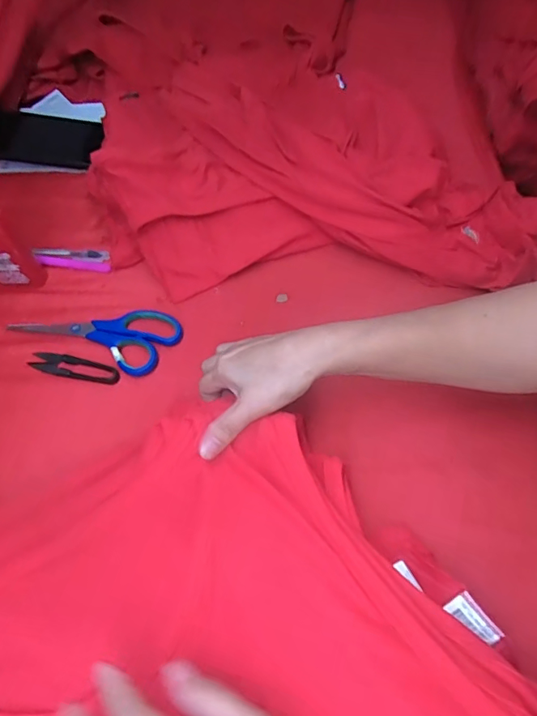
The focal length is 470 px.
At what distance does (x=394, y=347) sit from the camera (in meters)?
0.347

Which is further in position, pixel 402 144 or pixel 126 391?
pixel 402 144

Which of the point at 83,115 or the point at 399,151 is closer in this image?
the point at 399,151

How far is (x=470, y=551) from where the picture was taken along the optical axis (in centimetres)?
35.9

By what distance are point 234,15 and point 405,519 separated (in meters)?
0.832

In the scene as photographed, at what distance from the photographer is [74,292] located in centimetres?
52.1

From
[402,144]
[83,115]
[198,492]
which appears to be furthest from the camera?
[83,115]

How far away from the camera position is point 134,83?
702 millimetres

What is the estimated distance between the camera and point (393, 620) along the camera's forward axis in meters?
0.278

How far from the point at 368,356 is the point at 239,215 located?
253mm

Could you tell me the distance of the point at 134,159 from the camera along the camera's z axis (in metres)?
0.492

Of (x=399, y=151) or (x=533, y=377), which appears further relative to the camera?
(x=399, y=151)

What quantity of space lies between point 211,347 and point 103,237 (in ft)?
0.678

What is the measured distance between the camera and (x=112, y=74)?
2.262ft

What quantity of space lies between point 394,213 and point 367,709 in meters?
0.417

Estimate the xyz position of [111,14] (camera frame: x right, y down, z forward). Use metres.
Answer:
(-0.236, -0.517, 0.709)

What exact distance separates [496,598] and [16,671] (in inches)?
13.33

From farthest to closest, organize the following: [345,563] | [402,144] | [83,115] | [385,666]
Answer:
[83,115]
[402,144]
[345,563]
[385,666]

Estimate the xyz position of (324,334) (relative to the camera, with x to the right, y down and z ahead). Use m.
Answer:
(0.043, -0.018, 0.358)

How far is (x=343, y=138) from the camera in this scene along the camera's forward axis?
527mm

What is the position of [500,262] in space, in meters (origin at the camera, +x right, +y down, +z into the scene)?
(0.231, -0.095, 0.465)

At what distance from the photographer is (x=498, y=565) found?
1.155 feet

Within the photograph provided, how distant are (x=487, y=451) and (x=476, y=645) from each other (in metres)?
0.163
